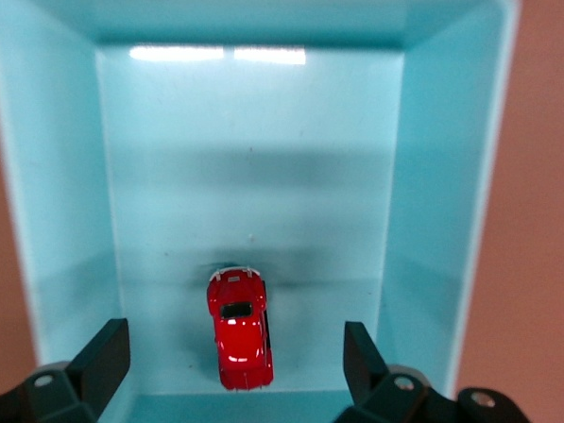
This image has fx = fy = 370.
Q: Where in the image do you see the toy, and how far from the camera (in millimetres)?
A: column 240, row 329, 266 millimeters
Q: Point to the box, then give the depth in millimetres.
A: column 55, row 158, 210 millimeters
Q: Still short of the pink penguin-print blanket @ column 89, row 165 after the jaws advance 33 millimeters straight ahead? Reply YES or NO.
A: I can't answer that: there isn't a pink penguin-print blanket in the photo.
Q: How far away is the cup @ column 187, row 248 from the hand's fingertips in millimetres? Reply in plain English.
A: I don't see any cup in this image.
